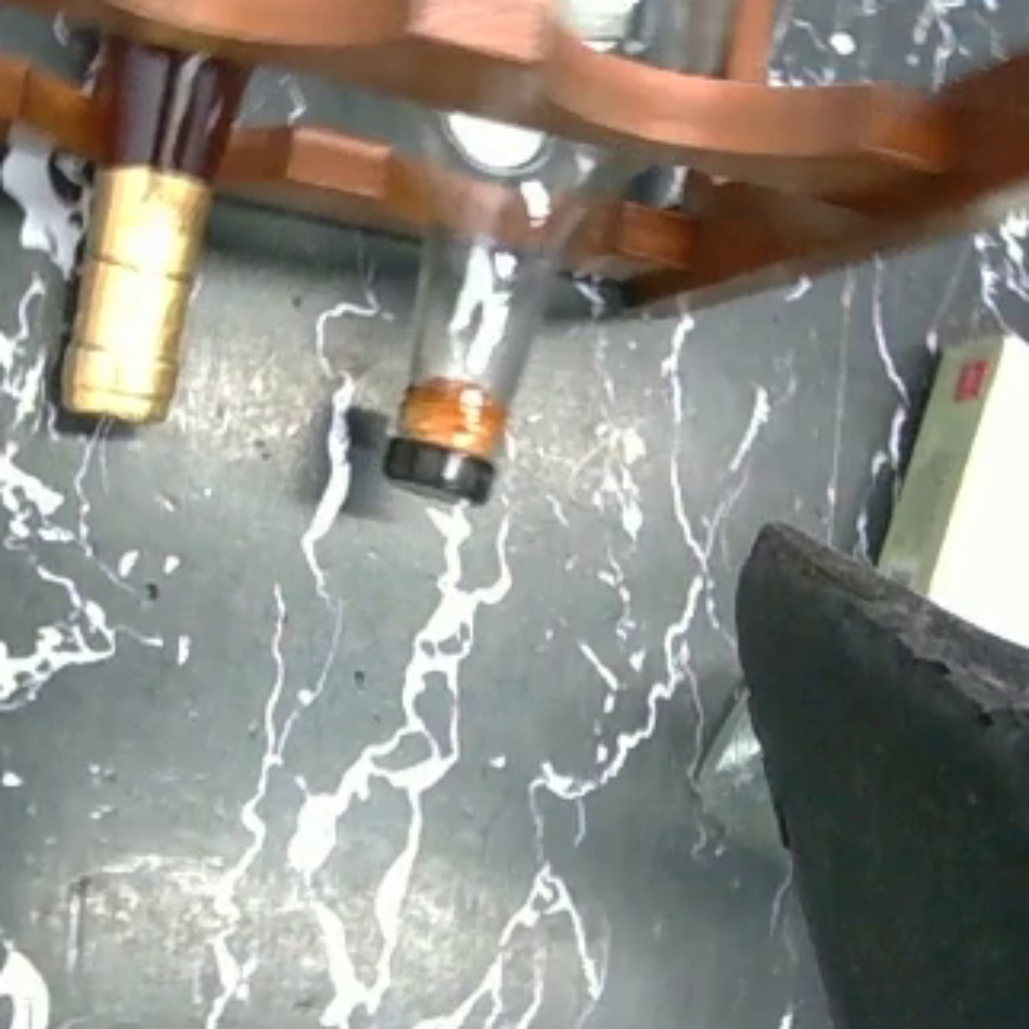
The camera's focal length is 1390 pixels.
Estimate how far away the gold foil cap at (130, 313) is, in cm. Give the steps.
True span ≈ 6.2 cm
Opposite edges: (111, 416), (157, 171)
Span in pixels = √((157 − 111)² + (416 − 171)²) = 249 px
Distance = focal length × true span / span in pixels = 1390 × 6.2 / 249 = 34.6 cm
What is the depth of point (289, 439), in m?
0.397
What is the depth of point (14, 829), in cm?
36.9
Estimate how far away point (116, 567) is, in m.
0.382
